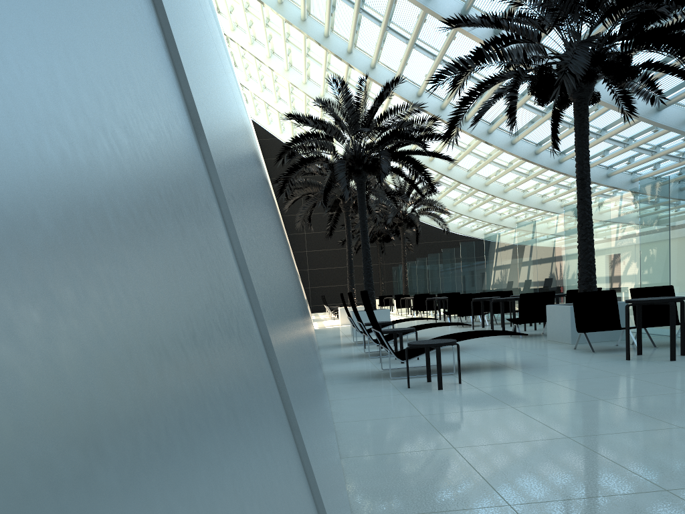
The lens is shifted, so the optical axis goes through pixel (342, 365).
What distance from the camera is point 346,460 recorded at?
3967 millimetres

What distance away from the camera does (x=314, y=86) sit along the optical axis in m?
26.5

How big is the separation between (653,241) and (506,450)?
7.54m

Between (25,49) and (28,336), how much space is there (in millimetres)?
245

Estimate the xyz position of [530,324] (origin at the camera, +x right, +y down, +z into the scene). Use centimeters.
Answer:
(463, -102, 1434)

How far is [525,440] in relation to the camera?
4.13 meters

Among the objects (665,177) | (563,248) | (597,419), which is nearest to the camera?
(597,419)

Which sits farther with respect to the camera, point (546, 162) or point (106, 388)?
point (546, 162)

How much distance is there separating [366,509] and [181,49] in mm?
2286

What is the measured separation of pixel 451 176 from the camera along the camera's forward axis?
27.3 m

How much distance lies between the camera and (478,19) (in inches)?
376

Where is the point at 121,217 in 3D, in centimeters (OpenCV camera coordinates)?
(-19, -13, 51)

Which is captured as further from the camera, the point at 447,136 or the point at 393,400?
the point at 447,136

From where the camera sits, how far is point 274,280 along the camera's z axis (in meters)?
2.52

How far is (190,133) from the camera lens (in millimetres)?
1252

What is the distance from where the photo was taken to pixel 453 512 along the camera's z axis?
2920mm

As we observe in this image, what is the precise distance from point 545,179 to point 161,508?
88.3 feet

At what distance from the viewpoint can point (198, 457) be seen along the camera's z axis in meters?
0.52

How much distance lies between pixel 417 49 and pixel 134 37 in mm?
19557

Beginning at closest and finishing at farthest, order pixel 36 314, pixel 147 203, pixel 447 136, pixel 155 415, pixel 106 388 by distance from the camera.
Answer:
1. pixel 36 314
2. pixel 106 388
3. pixel 155 415
4. pixel 147 203
5. pixel 447 136

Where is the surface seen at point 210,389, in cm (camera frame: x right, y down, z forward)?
(-15, 3, 66)

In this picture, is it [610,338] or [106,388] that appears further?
[610,338]

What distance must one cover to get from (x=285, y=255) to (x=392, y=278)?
111ft
